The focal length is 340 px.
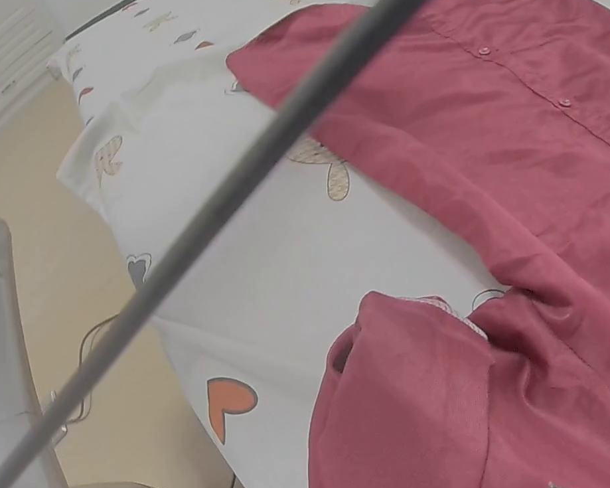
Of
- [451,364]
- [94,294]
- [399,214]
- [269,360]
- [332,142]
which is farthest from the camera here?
[94,294]

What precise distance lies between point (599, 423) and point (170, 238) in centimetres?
29.7

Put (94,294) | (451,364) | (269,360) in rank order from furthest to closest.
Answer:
(94,294)
(269,360)
(451,364)

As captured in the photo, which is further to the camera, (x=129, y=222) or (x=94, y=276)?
(x=94, y=276)

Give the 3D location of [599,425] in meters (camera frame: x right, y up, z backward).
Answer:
(0.125, -0.073, -0.098)

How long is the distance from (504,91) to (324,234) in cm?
21.3

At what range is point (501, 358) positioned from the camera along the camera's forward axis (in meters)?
0.132

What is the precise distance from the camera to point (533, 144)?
22.9 cm

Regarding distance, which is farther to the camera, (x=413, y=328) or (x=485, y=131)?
(x=485, y=131)

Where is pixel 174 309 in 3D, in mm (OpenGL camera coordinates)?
(-89, -41, -232)

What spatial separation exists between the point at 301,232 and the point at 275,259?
0.080 feet

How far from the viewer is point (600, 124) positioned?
0.227m

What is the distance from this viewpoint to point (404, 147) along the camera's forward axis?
0.708ft

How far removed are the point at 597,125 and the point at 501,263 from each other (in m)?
0.208

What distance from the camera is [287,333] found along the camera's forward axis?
19.8 cm

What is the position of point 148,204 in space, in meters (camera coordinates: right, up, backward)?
(-0.135, 0.037, -0.301)

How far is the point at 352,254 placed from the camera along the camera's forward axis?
0.707 feet

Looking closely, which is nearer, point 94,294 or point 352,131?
point 352,131

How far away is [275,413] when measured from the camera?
175 mm

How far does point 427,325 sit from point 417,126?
0.193 m

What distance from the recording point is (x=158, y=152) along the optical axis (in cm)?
33.8

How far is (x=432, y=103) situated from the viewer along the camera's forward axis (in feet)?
0.908

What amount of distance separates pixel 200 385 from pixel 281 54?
324 millimetres
